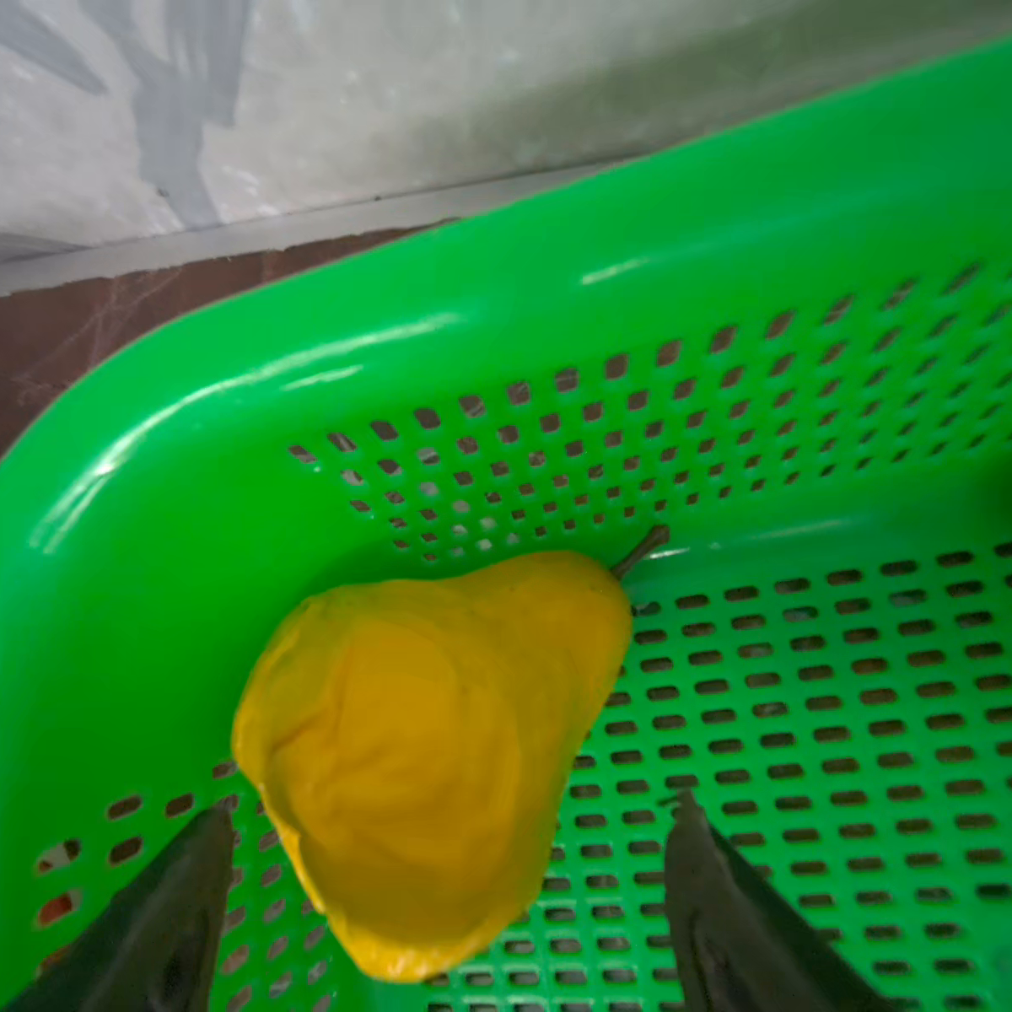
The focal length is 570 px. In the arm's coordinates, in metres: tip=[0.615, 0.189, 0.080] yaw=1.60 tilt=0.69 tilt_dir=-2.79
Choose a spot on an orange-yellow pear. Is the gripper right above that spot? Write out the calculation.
Orange-yellow pear: at (424, 697)
Spot straight below the gripper: (446, 834)
Offset right in the image ~ -0.002 m
Offset up in the image ~ 0.021 m
Image right, in the arm's axes = (cos(yaw), sin(yaw)) = (cos(1.60), sin(1.60)) = (-0.029, 1.000)
Image up, in the arm's axes = (-sin(yaw), cos(yaw)) = (-1.000, -0.029)
Move = offset right * image right + offset up * image up = -0.002 * (-0.029, 1.000) + 0.021 * (-1.000, -0.029) = (-0.021, -0.003) m
Goal = tip + move = (0.615, 0.189) + (-0.021, -0.003) = (0.594, 0.186) m
Length of the move = sqrt((-0.021)**2 + (-0.003)**2) = 0.021 m
Lined up (within 0.02 m)? 0.021 >= 0.02, so no
